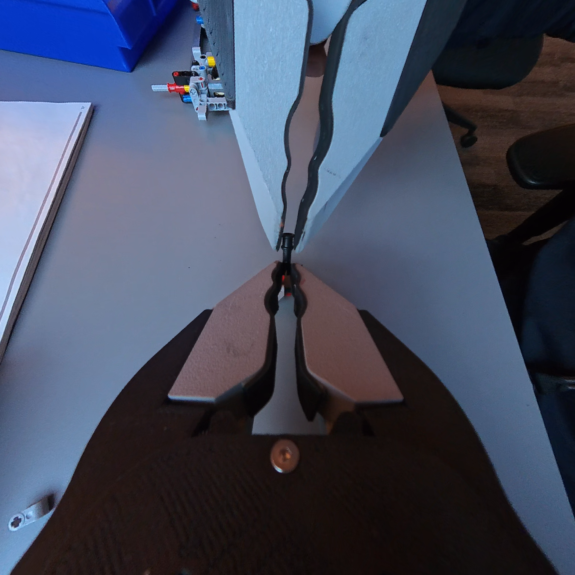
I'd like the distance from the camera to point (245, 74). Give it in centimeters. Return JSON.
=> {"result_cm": 8.7}
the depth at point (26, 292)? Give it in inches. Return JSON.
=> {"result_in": 7.1}
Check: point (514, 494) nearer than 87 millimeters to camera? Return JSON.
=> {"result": false}
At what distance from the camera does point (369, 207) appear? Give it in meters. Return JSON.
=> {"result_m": 0.216}
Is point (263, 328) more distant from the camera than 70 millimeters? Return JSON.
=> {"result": true}
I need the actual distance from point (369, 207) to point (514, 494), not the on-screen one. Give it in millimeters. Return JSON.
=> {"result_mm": 220}
